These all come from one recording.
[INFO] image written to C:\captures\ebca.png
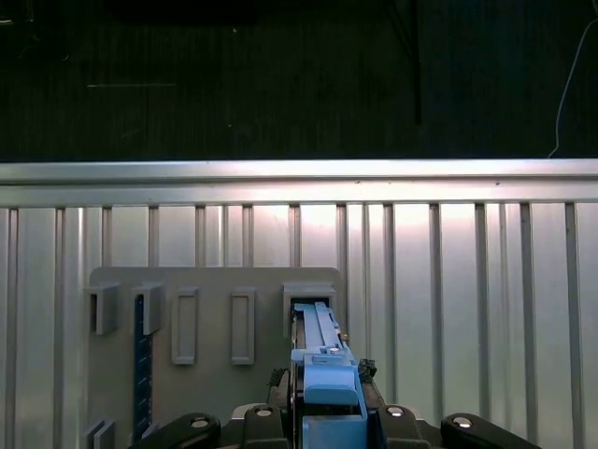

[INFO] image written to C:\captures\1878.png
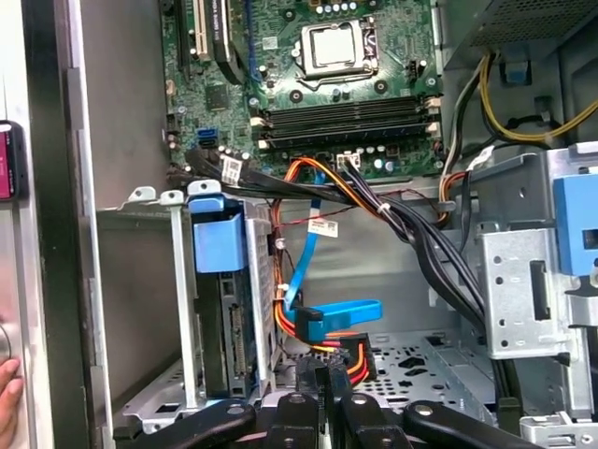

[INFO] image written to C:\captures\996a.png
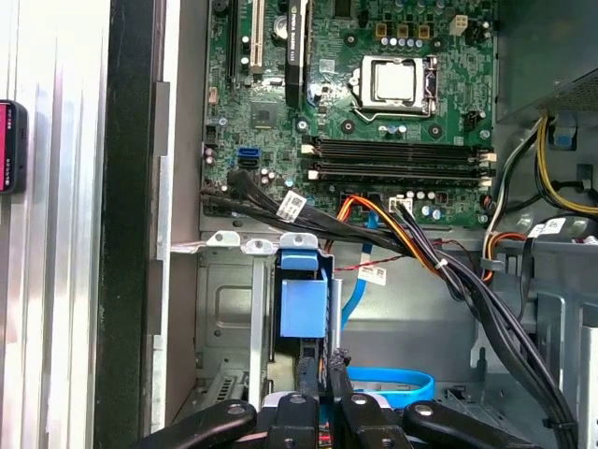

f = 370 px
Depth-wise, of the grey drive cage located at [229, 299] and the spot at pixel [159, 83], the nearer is the spot at pixel [159, 83].
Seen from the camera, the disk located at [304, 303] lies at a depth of 0.169 m.
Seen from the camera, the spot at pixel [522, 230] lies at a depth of 0.323 m.
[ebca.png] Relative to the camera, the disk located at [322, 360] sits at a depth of 0.144 m.
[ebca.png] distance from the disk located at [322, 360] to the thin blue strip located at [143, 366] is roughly 0.198 m
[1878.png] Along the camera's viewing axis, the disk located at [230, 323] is 0.196 m out.
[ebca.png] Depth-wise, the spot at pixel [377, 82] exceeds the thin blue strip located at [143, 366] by 0.837 m.
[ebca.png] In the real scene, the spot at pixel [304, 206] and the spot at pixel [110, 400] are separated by 0.224 m, point to point.
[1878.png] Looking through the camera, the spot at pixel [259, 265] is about 0.208 m away.
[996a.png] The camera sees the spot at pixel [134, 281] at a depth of 0.150 m.
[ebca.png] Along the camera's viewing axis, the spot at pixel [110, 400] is 0.298 m out.
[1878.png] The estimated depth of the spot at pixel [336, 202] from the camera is 0.292 m.
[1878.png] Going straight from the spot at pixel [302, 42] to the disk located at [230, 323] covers 0.253 m.
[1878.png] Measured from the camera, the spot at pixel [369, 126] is 0.311 m away.
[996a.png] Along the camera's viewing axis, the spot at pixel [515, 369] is 0.207 m out.
